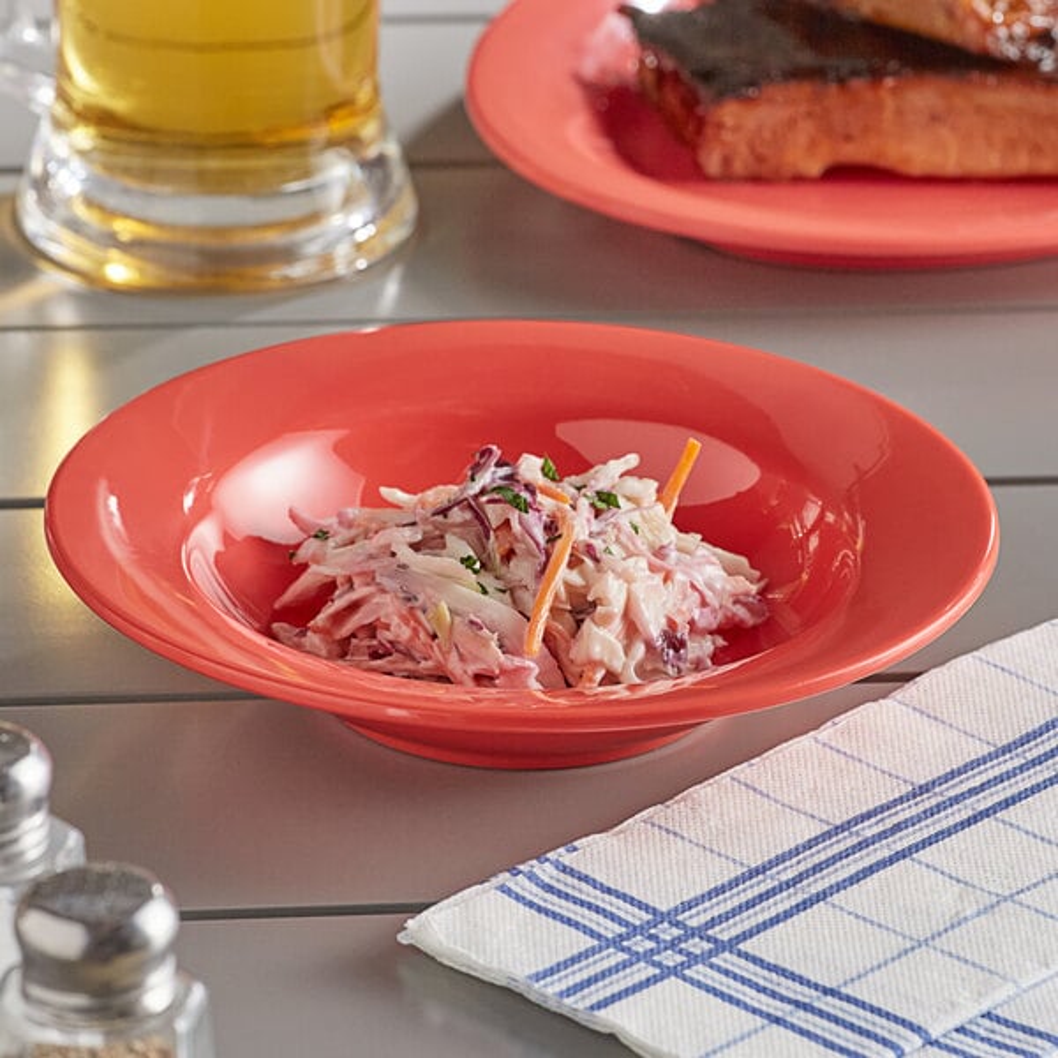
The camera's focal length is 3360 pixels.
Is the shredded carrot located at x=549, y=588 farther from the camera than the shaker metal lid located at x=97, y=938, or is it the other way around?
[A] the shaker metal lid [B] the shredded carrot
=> B
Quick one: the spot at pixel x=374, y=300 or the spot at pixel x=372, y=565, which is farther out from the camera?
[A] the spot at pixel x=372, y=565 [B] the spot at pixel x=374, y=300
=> B
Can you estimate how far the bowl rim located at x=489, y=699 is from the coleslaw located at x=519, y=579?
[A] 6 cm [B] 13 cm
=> A
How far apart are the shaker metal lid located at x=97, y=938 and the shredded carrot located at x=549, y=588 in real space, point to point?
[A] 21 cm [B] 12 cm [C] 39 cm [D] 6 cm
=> A
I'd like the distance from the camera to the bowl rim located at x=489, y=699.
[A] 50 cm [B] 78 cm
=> B
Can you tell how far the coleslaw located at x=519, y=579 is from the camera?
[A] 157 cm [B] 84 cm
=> B
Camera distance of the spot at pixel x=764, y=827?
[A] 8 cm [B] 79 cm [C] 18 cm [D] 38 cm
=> B
